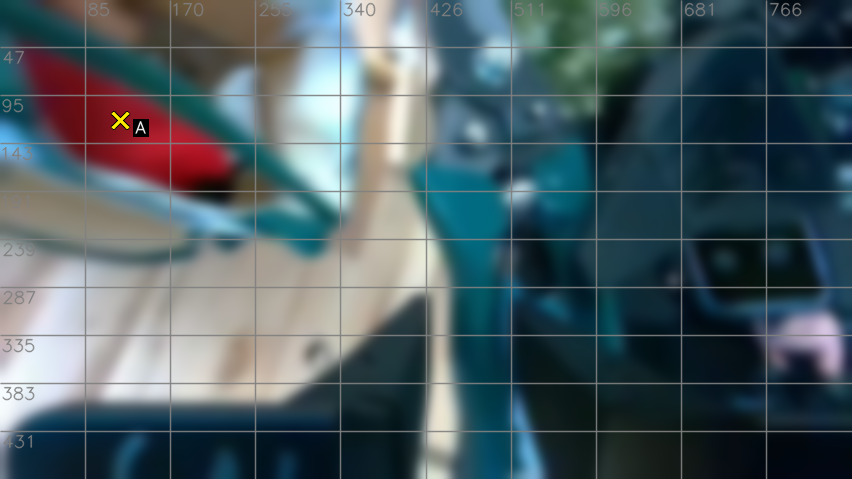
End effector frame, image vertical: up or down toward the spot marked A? up
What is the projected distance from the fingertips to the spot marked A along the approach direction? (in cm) 8.8
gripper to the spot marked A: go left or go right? left
